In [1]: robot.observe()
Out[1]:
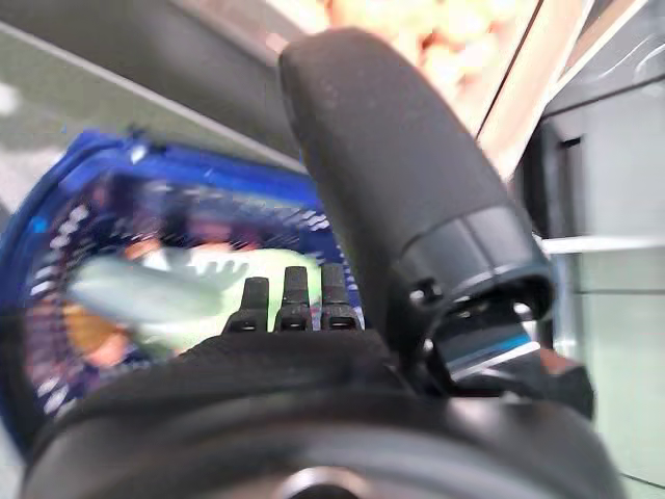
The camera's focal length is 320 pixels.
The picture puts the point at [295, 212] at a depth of 41.4 centimeters.
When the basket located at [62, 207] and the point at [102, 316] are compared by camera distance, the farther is the point at [102, 316].
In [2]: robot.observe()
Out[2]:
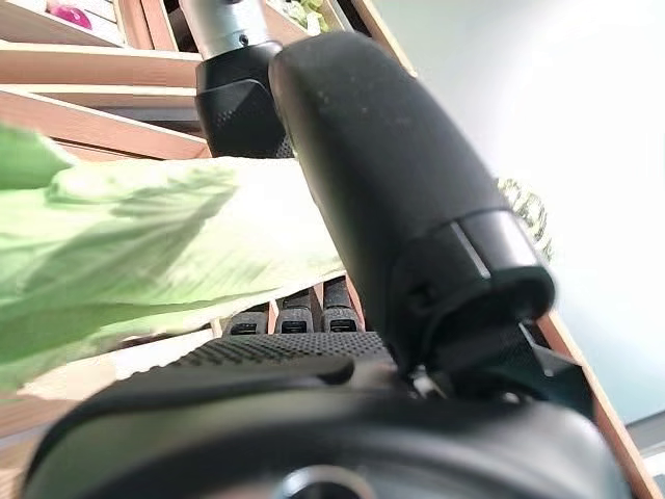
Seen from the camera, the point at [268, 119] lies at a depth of 21.1 centimeters.
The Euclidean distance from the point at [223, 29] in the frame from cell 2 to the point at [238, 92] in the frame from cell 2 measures 3.6 centimeters.
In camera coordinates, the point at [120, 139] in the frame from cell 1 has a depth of 26.1 centimeters.
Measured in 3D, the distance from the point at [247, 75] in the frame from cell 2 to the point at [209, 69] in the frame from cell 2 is 2.4 centimeters.
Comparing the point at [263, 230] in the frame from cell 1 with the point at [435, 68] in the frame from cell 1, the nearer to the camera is the point at [435, 68] in the frame from cell 1.
